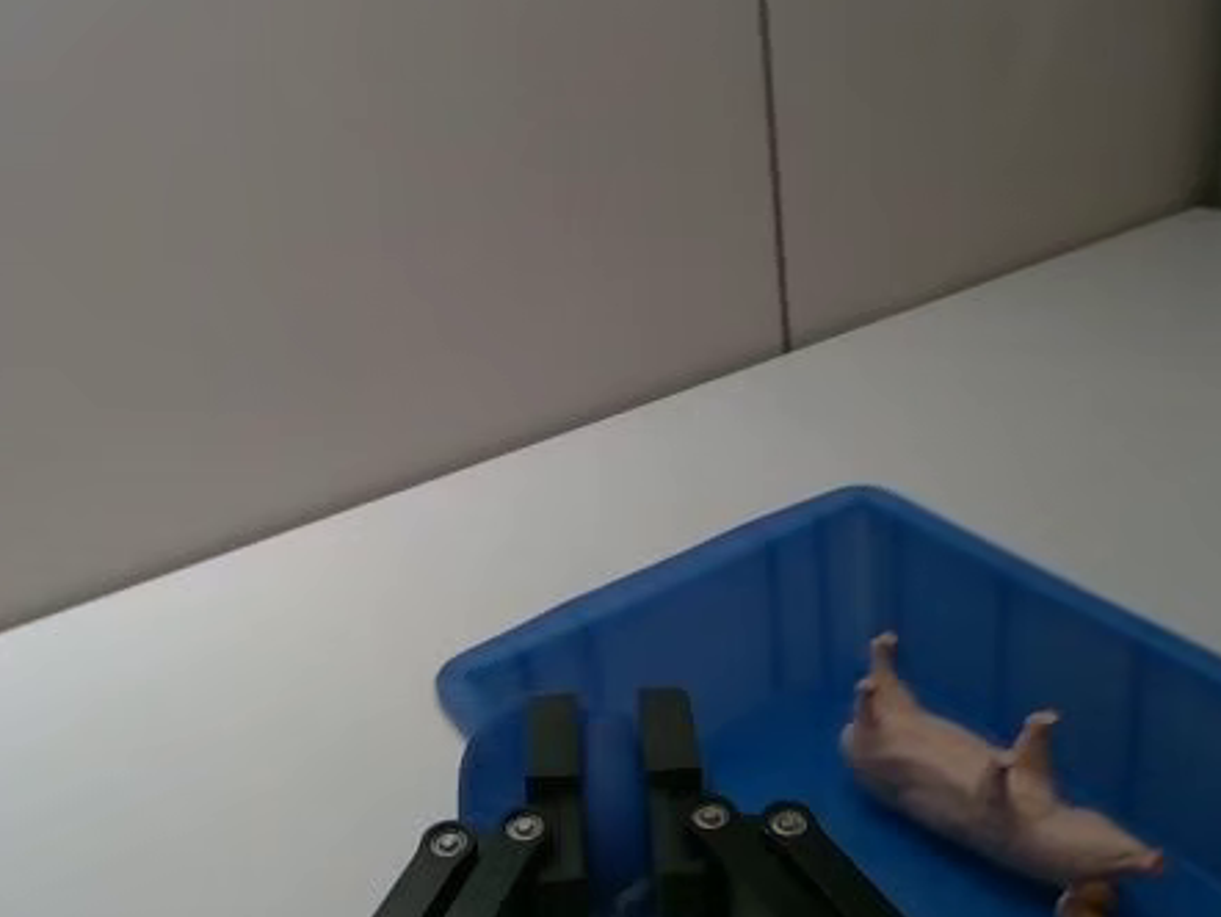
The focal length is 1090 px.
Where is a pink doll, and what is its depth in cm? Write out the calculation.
Location: (973, 788)
Endpoints: (970, 849), (1037, 710)
Size in pixels = sqrt((1037 - 970)^2 + (849 - 710)^2) = 154 px
True size ≈ 4.6 cm
Distance = focal length * true size / size in pixels = 1090 * 4.6 / 154 = 32.6 cm
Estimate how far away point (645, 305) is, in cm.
63.6
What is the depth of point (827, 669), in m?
0.392
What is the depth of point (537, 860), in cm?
14.7
